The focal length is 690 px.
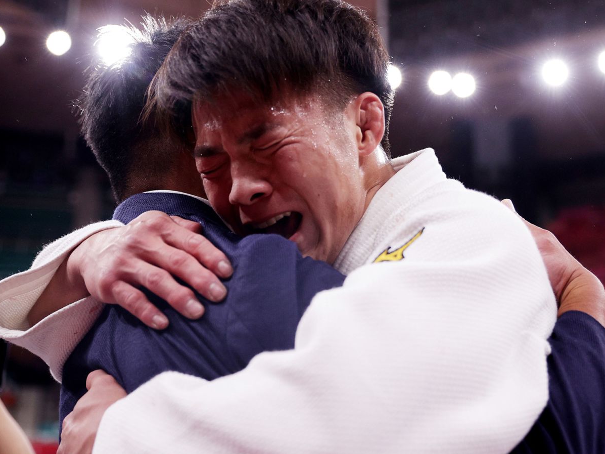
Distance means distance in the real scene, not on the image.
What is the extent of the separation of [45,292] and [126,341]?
23cm

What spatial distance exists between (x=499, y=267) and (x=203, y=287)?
31cm

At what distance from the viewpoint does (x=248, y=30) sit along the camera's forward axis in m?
0.91

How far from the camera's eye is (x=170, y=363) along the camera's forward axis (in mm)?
755

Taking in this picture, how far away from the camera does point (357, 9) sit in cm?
114

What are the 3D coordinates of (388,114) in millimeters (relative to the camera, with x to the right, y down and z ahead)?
(154, -202, 1244)

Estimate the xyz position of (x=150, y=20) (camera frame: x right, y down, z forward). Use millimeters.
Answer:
(-277, -377, 1262)

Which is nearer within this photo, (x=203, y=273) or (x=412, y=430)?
(x=412, y=430)

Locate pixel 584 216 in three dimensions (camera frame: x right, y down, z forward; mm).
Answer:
(3081, -119, 7646)

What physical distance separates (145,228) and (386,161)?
0.45 metres

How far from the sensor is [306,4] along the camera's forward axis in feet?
3.29

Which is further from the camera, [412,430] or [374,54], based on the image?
[374,54]

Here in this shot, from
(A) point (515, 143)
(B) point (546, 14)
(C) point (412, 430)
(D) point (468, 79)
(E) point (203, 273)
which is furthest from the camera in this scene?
(A) point (515, 143)

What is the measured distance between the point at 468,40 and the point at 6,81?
14.1ft

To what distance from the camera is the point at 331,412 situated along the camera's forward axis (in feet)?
1.97

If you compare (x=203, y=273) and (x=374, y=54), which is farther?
(x=374, y=54)

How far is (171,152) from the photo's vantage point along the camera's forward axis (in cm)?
106

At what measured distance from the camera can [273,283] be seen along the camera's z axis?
2.41ft

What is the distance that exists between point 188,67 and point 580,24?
5.30 m

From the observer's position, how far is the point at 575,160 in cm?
795

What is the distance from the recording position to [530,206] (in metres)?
7.35

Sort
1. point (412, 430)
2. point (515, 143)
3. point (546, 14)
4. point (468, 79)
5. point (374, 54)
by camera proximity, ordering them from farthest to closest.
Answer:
point (515, 143)
point (546, 14)
point (468, 79)
point (374, 54)
point (412, 430)

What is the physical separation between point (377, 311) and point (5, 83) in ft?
22.4
